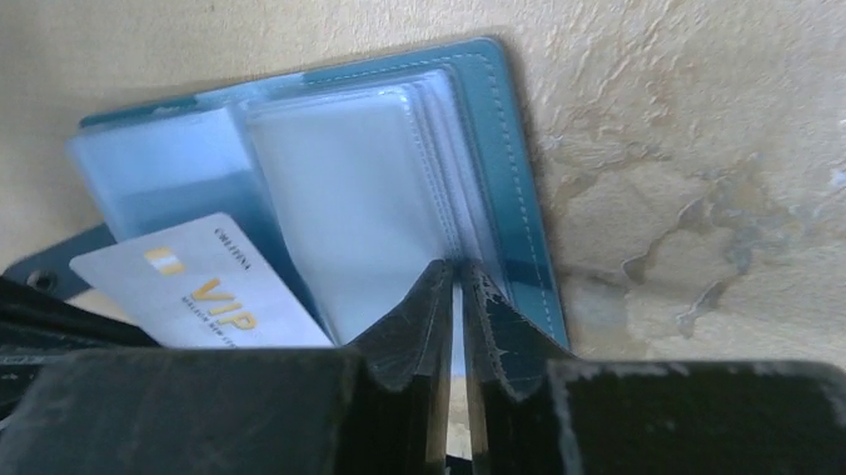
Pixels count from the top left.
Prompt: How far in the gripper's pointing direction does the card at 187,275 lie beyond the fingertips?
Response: 0.011m

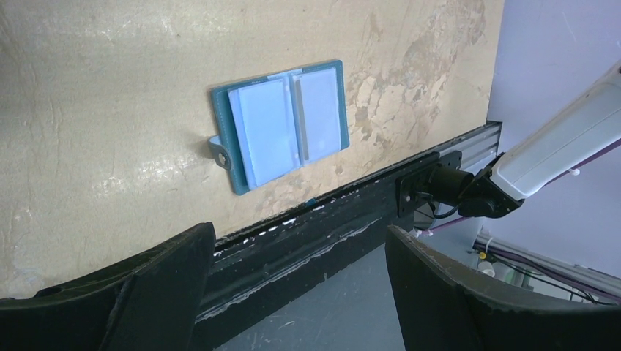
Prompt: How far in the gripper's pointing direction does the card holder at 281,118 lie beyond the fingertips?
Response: 0.171m

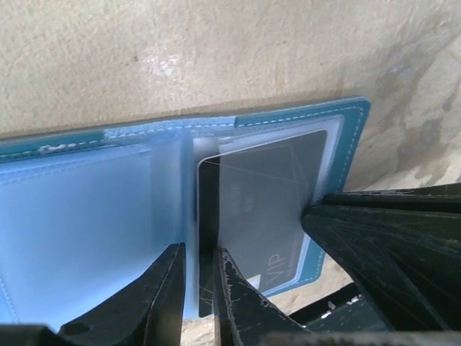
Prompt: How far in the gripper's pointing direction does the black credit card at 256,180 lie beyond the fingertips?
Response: 0.020m

